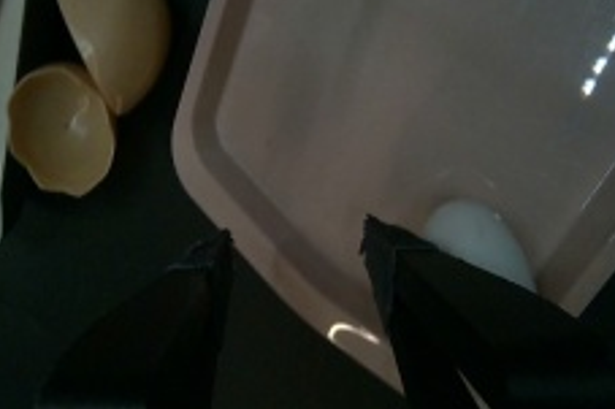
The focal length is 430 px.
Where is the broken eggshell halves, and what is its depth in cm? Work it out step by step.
Pixel: (71, 71)
Edge pixels: (9, 130), (115, 130)
Size in the image = 115 - 9 = 106 px
Physical size ≈ 4.4 cm
Depth = focal length · physical size / size in the image = 430 · 4.4 / 106 = 17.8 cm
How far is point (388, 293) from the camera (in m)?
0.126
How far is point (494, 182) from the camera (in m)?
0.139
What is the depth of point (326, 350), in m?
0.174
